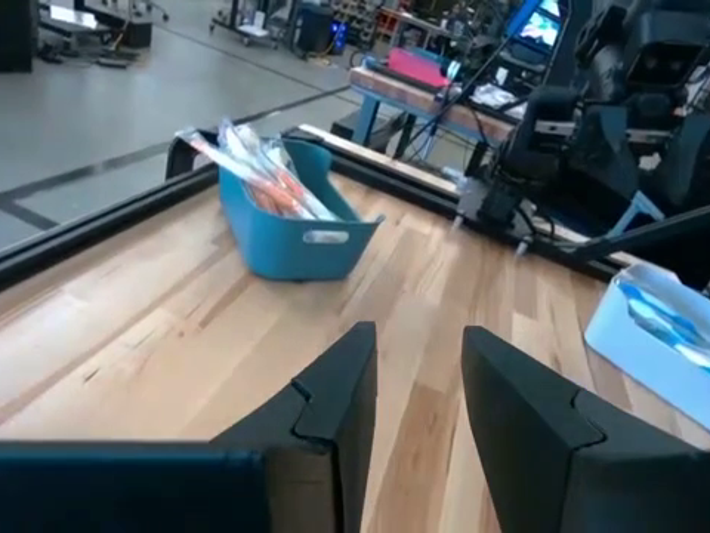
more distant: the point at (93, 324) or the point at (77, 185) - The point at (77, 185)
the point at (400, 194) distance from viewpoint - 78.8 cm
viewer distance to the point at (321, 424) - 6.3 cm
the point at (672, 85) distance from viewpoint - 37.8 cm
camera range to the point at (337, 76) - 574.0 cm
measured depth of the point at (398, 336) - 47.4 cm
